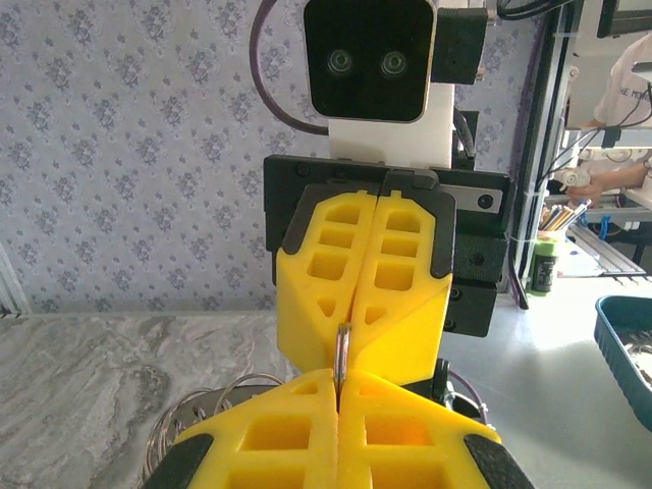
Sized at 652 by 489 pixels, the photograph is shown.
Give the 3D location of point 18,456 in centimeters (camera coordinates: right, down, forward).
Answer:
(-38.6, 26.2, 49.0)

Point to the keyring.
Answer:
(342, 357)

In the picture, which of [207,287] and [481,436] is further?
[207,287]

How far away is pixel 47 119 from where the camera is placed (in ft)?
2.218

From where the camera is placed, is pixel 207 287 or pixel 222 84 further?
pixel 207 287

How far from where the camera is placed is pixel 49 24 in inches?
24.13

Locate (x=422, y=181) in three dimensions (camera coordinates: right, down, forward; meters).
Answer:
(0.032, -0.023, 0.142)

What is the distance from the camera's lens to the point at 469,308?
0.166 metres

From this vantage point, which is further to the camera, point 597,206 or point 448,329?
point 597,206

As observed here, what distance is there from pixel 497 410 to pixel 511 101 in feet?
1.548

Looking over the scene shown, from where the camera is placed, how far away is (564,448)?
1.553ft

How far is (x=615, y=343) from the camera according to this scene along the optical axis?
552 mm

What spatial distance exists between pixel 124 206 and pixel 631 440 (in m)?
0.853

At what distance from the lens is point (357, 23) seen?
125 millimetres

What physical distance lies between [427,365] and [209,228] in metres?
0.699

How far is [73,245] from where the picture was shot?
30.73 inches

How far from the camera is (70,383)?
59.6cm
